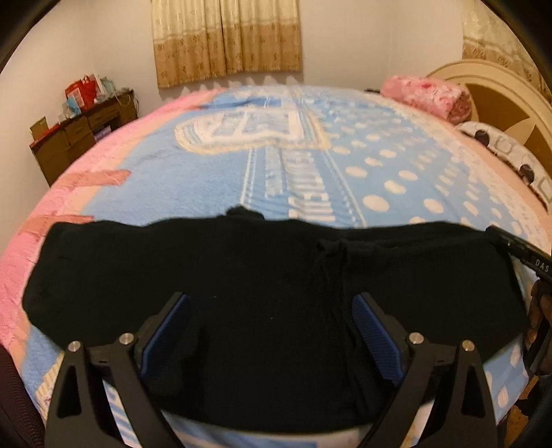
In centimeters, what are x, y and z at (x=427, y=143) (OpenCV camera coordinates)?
(39.3, -22.9, 37.8)

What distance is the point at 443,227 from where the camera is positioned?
15.9cm

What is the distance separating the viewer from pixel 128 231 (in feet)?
0.564

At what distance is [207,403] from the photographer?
84 mm

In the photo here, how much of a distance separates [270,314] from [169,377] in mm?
74

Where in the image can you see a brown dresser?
(79, 138)

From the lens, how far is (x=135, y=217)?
21.6cm

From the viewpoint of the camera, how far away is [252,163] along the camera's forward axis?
11.28 inches

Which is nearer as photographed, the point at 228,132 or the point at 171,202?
the point at 171,202

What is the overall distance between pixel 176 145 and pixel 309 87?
107.2 centimetres

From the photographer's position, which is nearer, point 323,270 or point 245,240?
point 323,270

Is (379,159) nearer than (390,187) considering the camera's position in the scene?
No

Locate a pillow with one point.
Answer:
[511, 155]

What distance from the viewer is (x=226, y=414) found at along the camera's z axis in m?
0.080

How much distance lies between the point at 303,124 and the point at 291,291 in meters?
0.403

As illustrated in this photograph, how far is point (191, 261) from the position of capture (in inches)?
6.05

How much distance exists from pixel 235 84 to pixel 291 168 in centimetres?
210.9

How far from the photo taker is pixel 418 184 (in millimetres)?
244

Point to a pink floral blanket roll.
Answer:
[428, 97]

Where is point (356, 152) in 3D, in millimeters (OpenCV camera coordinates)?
(145, -140, 314)
